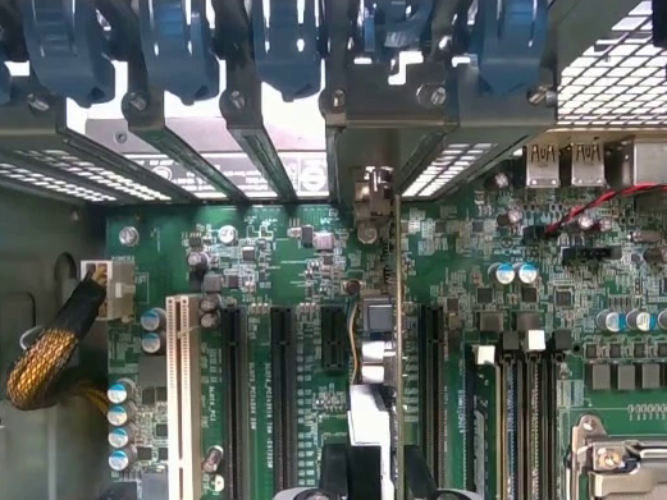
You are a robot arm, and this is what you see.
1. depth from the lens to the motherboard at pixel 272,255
roughly 0.213m
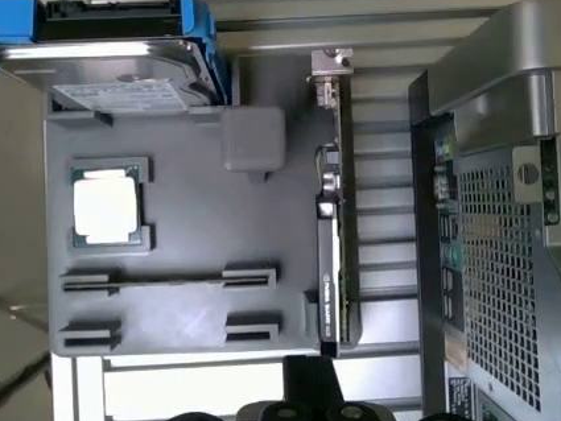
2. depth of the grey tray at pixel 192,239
roughly 0.366m
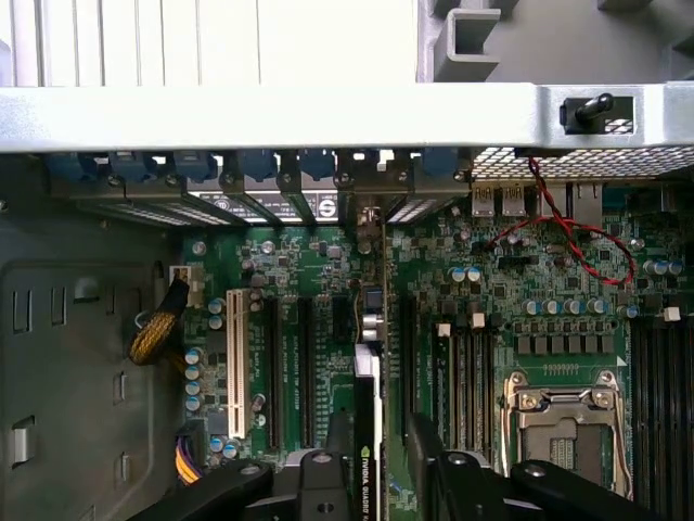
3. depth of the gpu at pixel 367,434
roughly 0.183m
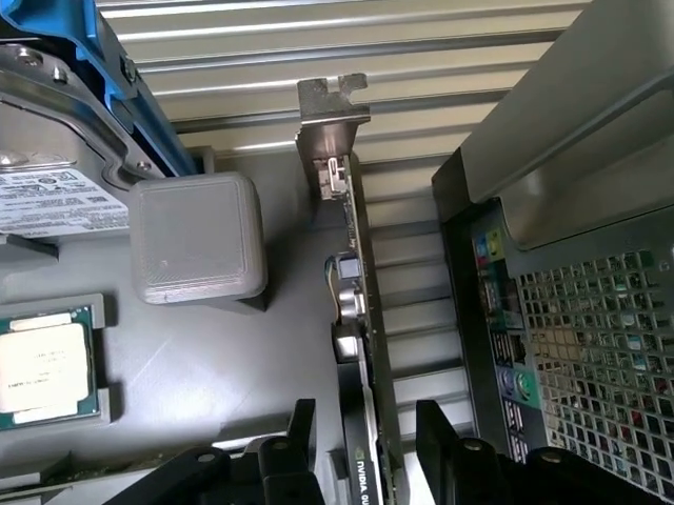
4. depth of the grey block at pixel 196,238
roughly 0.089m
